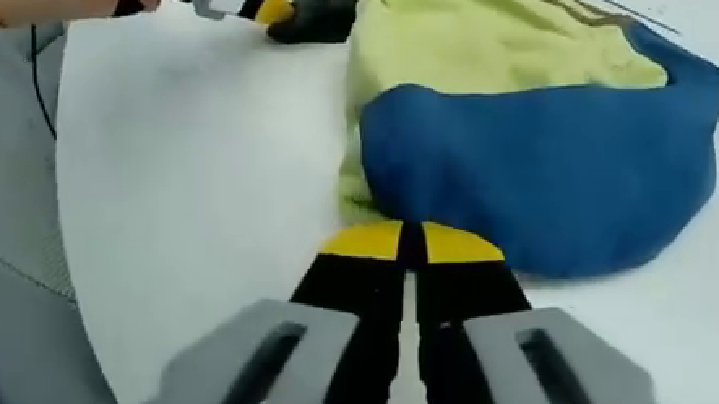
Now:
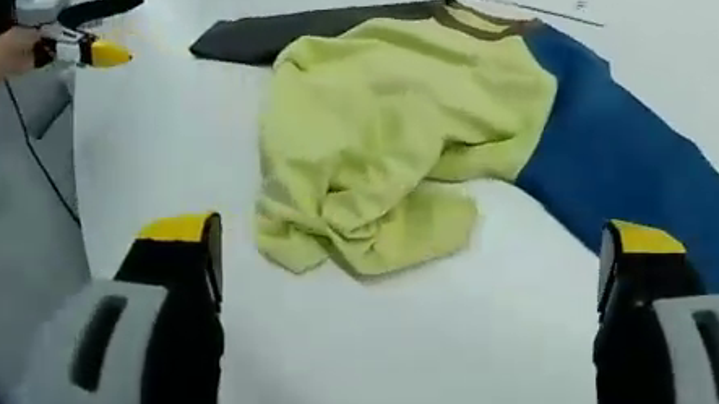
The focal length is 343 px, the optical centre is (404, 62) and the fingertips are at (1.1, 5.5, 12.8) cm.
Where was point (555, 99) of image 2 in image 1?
[666, 91]
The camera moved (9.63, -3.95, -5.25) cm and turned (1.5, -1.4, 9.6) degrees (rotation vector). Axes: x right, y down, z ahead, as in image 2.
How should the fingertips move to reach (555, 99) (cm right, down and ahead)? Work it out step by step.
Same point in image 1: (666, 91)
Lens distortion: too large to triangulate
Estimated depth ≈ 27.6 cm
Right of the camera ≈ 13.1 cm
Down from the camera ≈ 3.2 cm
Offset = (right, down, depth) − fingertips = (13.1, 3.2, 27.6) − (1.1, 5.5, 12.8) = (12.0, -2.3, 14.8) cm
If I closed now, would that point be between the fingertips? no
